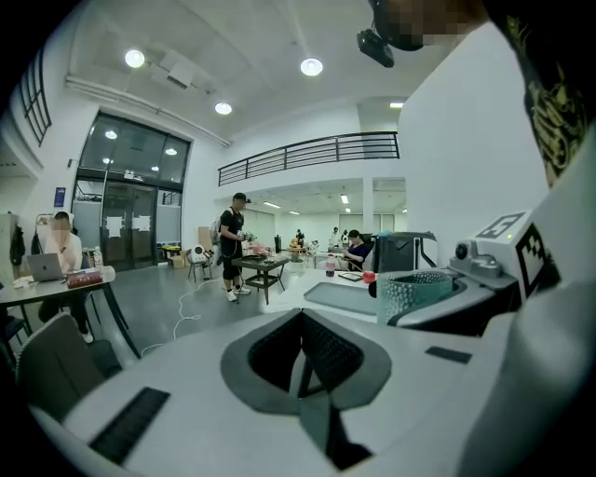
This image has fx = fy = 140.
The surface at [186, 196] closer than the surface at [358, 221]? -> yes
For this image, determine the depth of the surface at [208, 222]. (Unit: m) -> 4.75m
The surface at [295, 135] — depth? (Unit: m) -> 3.70m
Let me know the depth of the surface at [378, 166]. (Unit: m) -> 2.69m
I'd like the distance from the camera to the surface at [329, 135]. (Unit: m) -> 3.32m
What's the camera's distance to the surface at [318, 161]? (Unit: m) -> 3.46m
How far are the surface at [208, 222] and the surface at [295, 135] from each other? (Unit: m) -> 4.31m
